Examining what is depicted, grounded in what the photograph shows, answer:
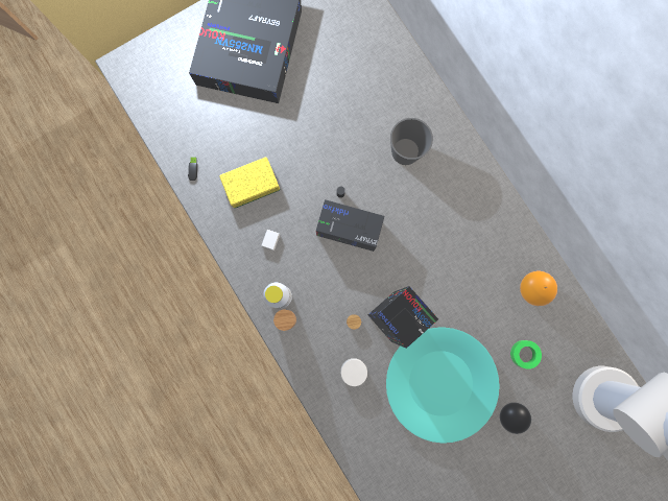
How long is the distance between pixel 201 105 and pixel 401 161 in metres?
0.42

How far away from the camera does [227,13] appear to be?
1.09m

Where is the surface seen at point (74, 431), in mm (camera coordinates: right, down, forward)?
(-923, 645, 1969)

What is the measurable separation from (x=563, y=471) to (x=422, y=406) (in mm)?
292

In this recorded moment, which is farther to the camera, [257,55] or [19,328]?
[19,328]

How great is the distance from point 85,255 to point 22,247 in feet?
0.77

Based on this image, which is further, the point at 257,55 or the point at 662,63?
the point at 257,55

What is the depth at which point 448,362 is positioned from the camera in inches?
42.05

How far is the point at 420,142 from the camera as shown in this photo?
1.10 metres

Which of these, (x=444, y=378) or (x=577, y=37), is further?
(x=444, y=378)

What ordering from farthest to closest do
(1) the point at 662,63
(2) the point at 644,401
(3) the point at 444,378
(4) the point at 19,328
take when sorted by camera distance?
(4) the point at 19,328, (3) the point at 444,378, (2) the point at 644,401, (1) the point at 662,63

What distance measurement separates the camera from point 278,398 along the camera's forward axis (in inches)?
78.22

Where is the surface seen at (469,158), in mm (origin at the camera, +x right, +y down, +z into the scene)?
(274, -187, 1120)

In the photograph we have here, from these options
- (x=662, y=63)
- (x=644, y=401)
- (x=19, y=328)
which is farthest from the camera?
(x=19, y=328)

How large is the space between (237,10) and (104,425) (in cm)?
153.9

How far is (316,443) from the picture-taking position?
1.97 metres

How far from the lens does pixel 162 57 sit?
44.94 inches

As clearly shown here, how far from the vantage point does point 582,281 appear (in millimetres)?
1407

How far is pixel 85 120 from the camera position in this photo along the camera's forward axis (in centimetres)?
210.4

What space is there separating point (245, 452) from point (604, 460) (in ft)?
4.17

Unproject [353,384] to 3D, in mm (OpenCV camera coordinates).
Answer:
(36, 252, 1039)

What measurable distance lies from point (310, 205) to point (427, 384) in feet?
1.37

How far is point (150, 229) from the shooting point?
6.746 feet
